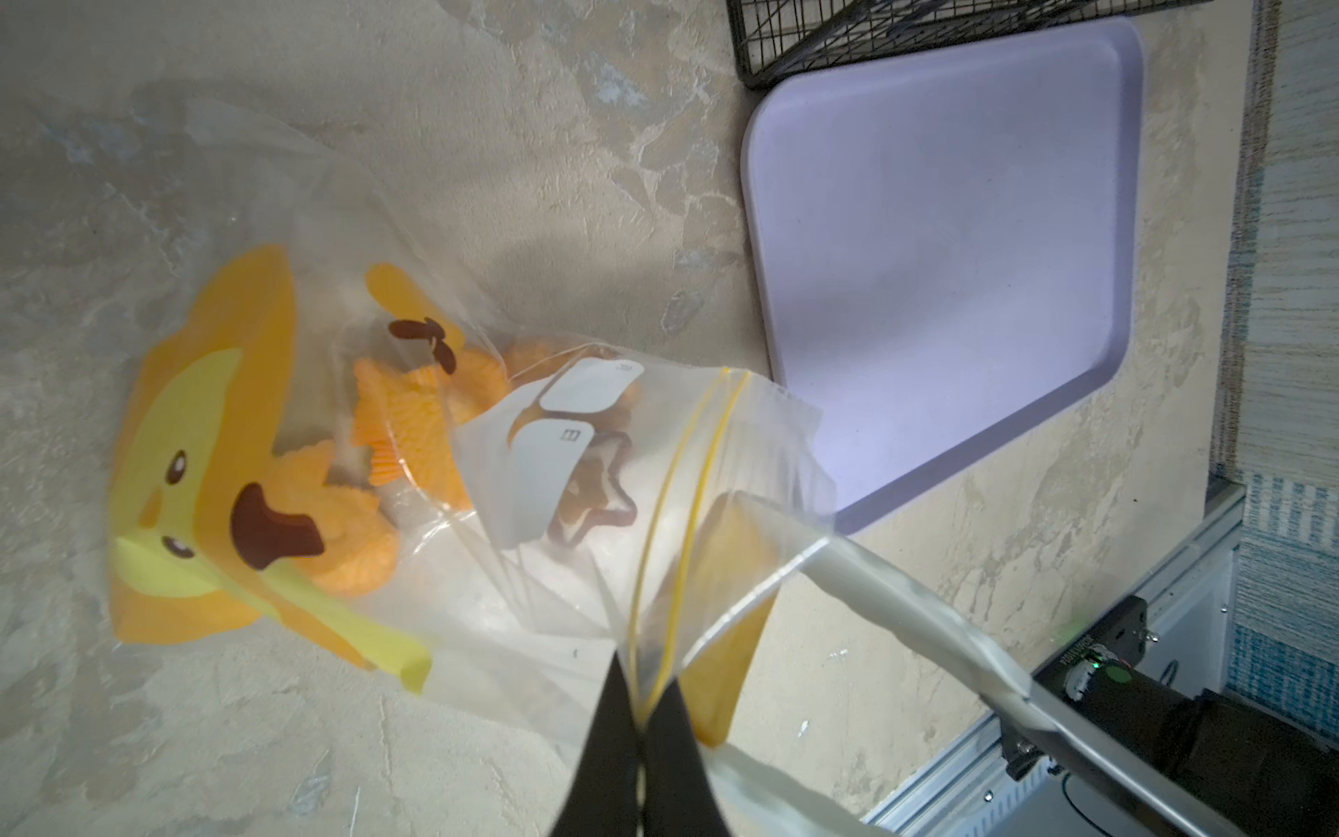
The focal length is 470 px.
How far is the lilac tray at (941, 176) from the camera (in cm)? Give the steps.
Actual size ≈ 22.6 cm
Edges: (928, 52), (1001, 446)
Apparent size = √((1001 − 928)² + (446 − 52)²) = 401 px
Distance from the camera = focal length × actual size ÷ apparent size = 470 × 22.6 ÷ 401 = 26.5 cm
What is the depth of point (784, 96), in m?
0.21
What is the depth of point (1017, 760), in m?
0.39
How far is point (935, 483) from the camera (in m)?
0.30
